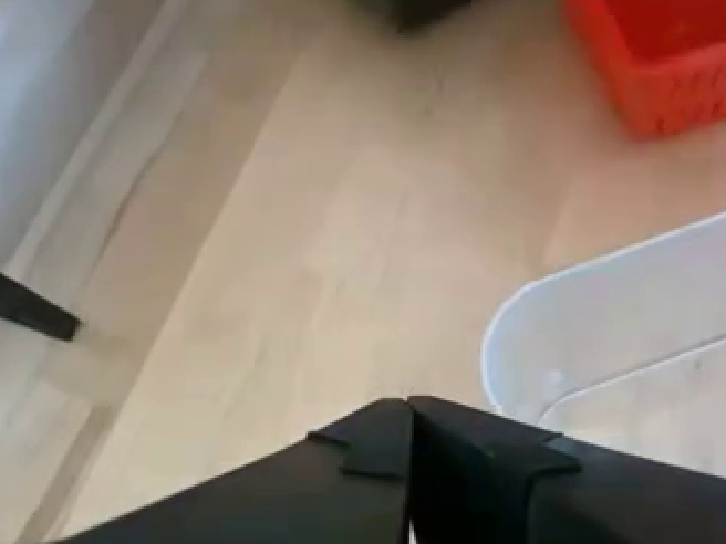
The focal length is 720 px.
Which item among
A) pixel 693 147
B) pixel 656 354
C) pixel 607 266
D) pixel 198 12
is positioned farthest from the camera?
pixel 198 12

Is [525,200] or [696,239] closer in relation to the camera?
[696,239]

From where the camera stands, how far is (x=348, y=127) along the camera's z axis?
324 mm

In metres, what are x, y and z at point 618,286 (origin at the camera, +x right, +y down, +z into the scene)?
(0.074, 0.004, 0.211)

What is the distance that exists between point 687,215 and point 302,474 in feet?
0.814

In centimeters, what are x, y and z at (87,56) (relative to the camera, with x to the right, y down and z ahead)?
(-14.7, -11.4, 38.1)

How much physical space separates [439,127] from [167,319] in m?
0.142

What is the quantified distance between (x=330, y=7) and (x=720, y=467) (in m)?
0.269

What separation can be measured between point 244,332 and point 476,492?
219mm

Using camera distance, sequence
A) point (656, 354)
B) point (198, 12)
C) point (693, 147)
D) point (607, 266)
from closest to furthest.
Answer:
point (607, 266), point (656, 354), point (693, 147), point (198, 12)

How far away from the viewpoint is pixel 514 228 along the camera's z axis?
0.931ft

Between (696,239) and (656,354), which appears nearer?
(696,239)

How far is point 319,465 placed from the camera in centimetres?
6.7

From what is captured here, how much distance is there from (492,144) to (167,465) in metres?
0.184

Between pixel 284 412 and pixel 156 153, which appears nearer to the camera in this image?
pixel 284 412

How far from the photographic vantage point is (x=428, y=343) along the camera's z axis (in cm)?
26.6

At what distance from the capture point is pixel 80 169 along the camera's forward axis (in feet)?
1.122

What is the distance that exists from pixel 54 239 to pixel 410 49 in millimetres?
187

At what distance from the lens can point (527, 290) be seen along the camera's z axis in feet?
0.659

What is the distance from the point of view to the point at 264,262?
297mm

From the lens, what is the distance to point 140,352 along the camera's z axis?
287 mm

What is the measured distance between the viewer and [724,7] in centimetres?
30.5

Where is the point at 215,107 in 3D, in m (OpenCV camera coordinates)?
(-0.071, -0.079, 0.345)
